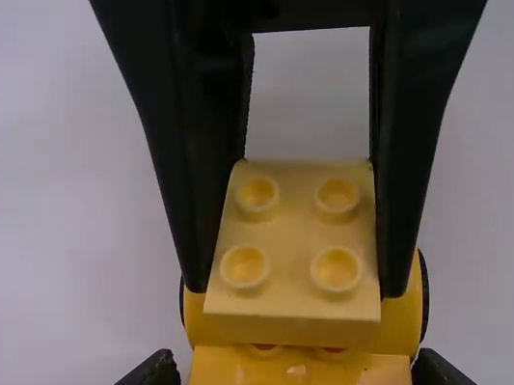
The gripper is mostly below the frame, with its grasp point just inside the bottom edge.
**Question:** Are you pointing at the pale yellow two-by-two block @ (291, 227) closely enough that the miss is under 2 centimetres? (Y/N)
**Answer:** N.

